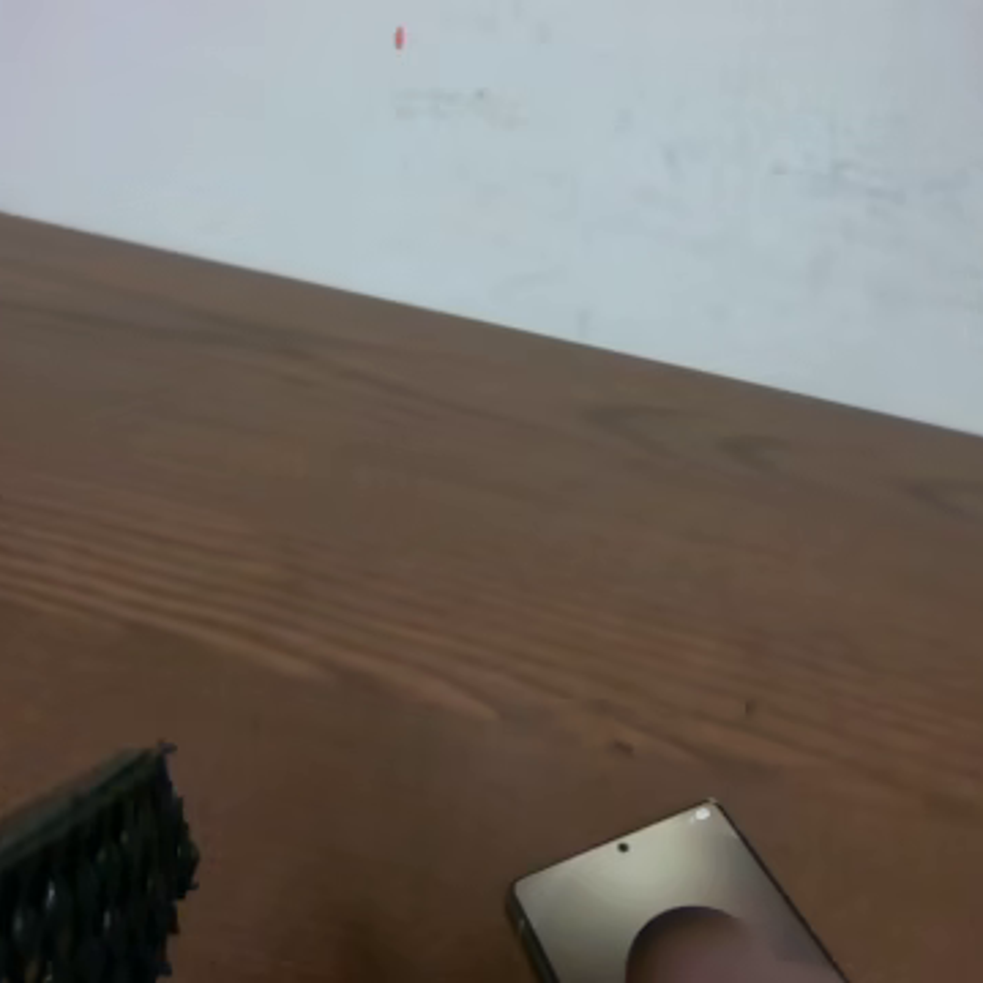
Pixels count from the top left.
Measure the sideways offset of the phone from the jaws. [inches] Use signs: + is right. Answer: 0.5
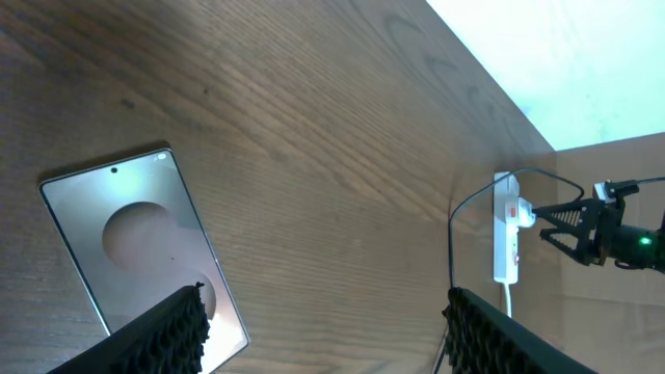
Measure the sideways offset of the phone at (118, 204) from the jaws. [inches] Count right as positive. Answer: -5.4
